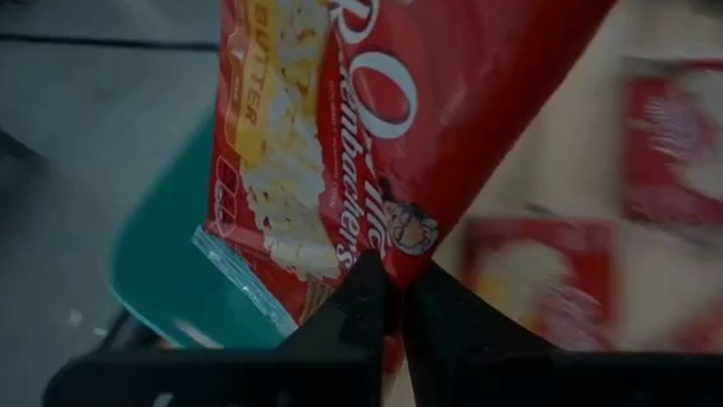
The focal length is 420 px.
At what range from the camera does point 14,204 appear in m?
1.991

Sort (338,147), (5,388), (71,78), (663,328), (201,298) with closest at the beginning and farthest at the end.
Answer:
1. (338,147)
2. (663,328)
3. (201,298)
4. (5,388)
5. (71,78)

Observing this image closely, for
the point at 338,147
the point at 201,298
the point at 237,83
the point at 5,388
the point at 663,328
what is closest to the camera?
the point at 338,147

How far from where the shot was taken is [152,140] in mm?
1922

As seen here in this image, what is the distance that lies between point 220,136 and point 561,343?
0.247m

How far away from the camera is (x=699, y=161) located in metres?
0.295

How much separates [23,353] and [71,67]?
6.425 ft

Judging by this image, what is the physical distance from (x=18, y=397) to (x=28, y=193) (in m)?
1.051

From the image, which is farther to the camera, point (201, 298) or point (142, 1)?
point (142, 1)

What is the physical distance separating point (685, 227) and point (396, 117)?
0.959 ft

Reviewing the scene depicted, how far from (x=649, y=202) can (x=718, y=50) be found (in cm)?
16.0

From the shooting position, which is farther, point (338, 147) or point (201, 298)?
point (201, 298)

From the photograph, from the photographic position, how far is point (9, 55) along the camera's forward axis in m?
3.062

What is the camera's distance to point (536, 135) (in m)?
0.353

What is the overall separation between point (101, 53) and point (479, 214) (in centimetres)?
302.4

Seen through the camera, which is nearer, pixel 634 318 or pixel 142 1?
pixel 634 318

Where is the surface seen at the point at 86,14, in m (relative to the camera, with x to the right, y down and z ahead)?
(-2.130, -1.461, 3.157)

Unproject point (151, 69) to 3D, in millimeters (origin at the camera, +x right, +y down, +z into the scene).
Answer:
(-1173, -747, 2292)

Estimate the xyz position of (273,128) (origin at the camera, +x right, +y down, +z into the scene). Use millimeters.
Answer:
(-25, -21, 118)

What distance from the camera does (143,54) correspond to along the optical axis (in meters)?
2.408

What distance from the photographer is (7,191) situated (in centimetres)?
207.2

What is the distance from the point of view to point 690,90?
326 mm

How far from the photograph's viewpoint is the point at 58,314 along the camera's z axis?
4.978ft
